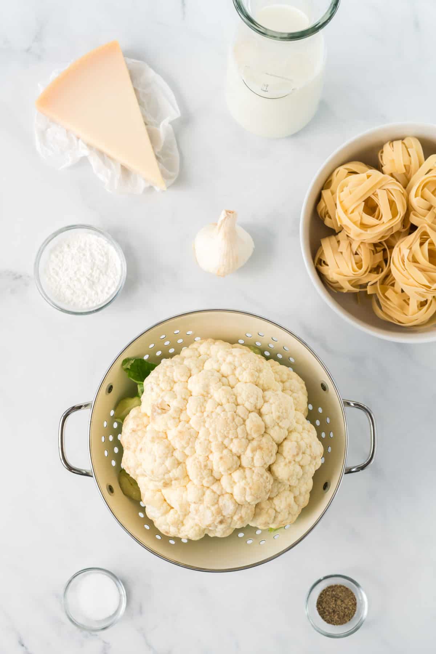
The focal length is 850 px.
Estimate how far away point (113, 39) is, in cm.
86.4
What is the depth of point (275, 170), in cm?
86.1
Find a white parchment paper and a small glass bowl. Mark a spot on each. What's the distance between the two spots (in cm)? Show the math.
White parchment paper: at (101, 163), depth ~ 85.2 cm
Small glass bowl: at (43, 260), depth ~ 85.1 cm
Gap in the image plane ~ 11.4 cm
Depth gap = 85.2 - 85.1 = 0.1 cm
Straight-line distance = sqrt(gap in the image plane**2 + depth gap**2) = sqrt(11.4**2 + 0.1**2) = 11.4 cm
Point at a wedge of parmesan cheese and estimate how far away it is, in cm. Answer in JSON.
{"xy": [103, 110], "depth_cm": 84.8}
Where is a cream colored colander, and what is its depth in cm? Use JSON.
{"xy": [247, 537], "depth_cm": 80.5}
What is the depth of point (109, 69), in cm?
84.6
